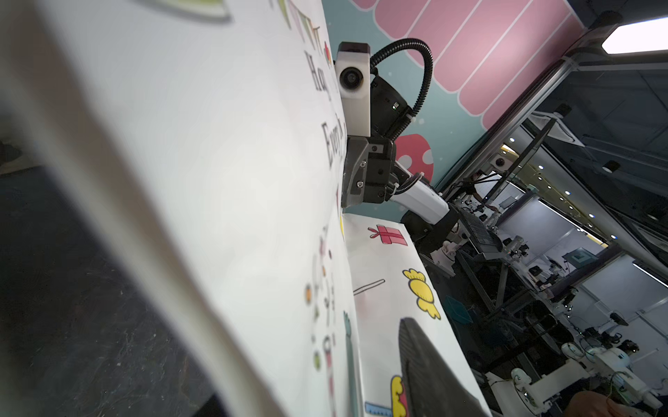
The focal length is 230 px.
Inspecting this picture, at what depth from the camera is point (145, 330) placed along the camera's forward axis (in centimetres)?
39.1

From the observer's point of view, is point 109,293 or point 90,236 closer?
point 109,293

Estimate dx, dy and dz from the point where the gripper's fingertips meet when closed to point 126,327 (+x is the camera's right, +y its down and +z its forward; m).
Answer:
(-0.344, 0.141, 0.284)

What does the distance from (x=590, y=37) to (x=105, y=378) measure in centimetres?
115.2

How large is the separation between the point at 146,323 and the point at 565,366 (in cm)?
111.9

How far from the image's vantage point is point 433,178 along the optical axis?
779mm

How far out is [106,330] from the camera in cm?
36.4

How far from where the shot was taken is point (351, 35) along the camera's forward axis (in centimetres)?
61.1

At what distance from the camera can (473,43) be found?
0.61m

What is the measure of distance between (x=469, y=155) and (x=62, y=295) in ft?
3.15

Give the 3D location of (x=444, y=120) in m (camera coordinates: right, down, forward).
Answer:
(0.320, -0.231, 0.698)

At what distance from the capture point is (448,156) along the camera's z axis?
2.445 ft

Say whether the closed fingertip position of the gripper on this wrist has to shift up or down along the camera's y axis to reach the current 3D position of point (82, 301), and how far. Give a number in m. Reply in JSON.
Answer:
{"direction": "down", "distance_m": 0.097}

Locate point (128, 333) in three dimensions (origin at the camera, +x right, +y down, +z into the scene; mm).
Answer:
(-337, 198, 377)

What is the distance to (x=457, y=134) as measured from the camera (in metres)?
0.71

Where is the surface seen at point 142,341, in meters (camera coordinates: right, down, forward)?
(-0.318, 0.213, 0.379)

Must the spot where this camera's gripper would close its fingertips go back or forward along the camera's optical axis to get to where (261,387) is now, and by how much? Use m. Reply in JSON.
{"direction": "back", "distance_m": 0.056}

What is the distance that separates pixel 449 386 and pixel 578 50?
34.43 inches

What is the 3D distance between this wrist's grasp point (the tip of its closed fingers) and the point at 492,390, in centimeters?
102.0

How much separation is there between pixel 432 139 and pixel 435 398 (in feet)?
2.46

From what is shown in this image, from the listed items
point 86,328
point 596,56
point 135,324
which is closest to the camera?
point 86,328

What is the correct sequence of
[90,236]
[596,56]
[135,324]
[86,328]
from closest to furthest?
1. [86,328]
2. [135,324]
3. [90,236]
4. [596,56]

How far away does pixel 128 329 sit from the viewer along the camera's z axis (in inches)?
14.94

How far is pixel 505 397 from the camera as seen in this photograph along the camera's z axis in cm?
75.2

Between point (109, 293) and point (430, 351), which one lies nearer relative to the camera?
point (430, 351)

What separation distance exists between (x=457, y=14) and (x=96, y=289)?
0.94 m

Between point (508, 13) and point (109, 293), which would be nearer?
point (109, 293)
